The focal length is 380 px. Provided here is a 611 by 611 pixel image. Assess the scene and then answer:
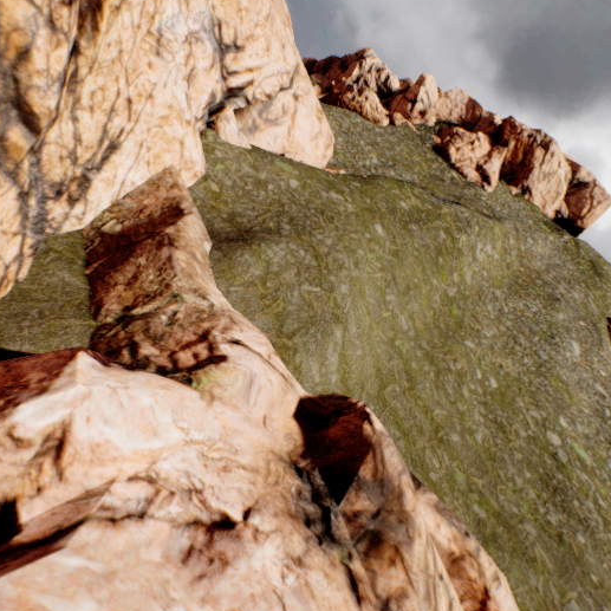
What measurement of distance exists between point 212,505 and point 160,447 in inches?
72.0

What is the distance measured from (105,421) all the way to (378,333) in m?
16.5

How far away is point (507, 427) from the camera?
2478 centimetres

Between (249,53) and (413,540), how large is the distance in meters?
25.5

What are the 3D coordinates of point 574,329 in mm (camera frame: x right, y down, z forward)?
(31939, 2822, 42677)

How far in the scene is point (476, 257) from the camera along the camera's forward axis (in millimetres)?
38154

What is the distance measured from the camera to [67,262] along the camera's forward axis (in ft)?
49.0

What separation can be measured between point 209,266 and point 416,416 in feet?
44.4

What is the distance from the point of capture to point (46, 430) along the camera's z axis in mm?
7339

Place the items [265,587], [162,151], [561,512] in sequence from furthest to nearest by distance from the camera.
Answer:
[561,512] → [162,151] → [265,587]

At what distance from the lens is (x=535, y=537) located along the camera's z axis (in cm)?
1828

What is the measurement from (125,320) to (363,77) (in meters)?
82.5

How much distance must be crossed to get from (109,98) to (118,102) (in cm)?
55

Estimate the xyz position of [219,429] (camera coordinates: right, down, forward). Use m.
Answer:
(-2.47, 3.62, 11.00)

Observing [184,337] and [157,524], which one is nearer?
[157,524]

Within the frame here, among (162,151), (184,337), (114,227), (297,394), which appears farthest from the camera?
(162,151)

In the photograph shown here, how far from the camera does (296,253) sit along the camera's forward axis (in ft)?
66.3

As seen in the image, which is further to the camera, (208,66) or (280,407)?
(208,66)

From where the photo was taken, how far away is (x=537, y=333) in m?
37.1

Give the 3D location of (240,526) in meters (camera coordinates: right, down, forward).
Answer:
(-1.52, 5.26, 8.86)

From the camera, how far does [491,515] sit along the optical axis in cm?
1804

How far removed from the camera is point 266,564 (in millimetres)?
8239

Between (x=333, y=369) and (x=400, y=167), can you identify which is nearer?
(x=333, y=369)
